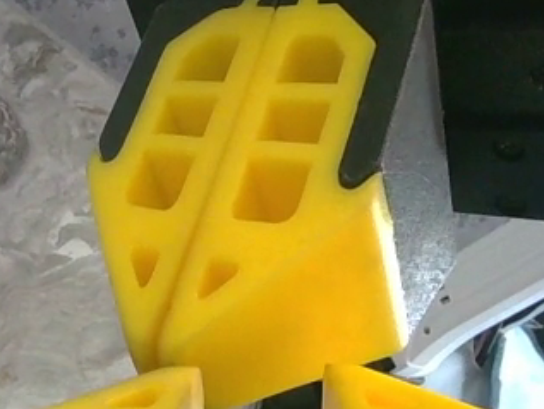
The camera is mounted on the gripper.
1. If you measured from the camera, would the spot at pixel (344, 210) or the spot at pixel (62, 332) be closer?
the spot at pixel (344, 210)
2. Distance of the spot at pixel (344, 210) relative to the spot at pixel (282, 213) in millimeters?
15 millimeters
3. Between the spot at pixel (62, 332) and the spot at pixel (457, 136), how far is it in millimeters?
458 millimeters
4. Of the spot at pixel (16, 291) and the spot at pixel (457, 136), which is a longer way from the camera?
the spot at pixel (16, 291)
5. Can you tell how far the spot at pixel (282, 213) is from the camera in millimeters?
104 millimeters
